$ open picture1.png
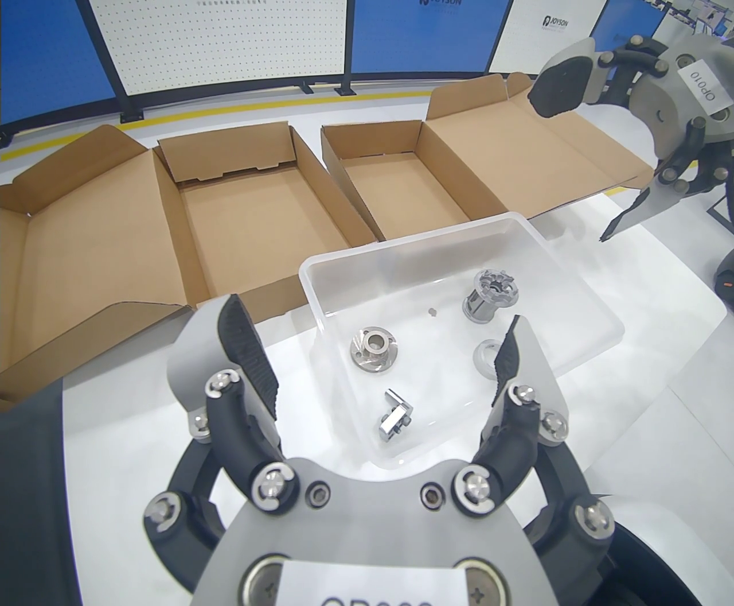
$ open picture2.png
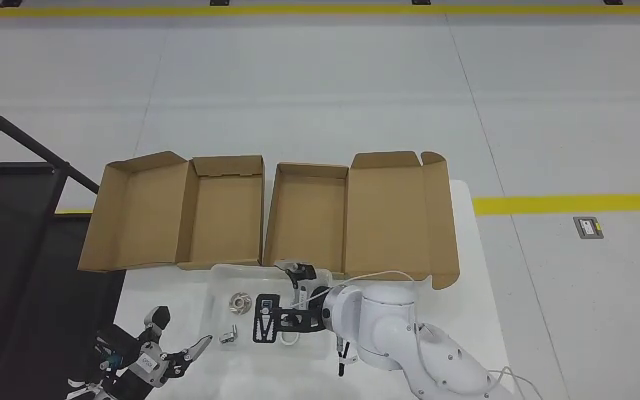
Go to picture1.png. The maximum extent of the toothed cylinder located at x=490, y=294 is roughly 3.0 inches.
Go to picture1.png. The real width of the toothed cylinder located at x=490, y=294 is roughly 1.9 inches.
